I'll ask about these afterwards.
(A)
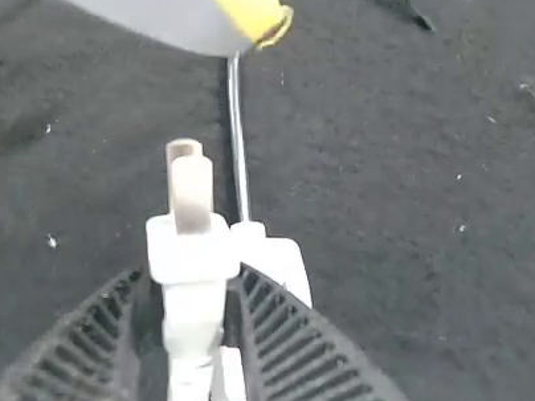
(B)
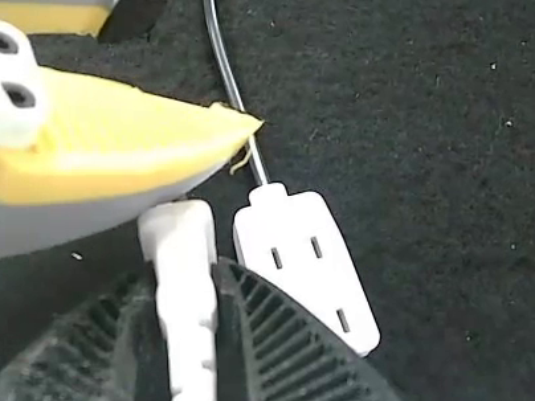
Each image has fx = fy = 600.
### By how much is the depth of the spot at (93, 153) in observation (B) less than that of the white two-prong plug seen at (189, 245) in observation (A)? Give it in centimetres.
2.1

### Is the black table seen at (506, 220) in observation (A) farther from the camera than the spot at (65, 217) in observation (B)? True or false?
true

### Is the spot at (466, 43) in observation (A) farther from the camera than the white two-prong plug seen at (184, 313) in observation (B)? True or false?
true

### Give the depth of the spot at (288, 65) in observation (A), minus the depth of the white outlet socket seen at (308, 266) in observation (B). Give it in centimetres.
7.3

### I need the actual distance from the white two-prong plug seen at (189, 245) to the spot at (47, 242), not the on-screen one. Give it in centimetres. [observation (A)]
8.7

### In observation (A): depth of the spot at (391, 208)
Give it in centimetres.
23.7

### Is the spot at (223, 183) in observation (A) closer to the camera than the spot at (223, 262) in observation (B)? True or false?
false

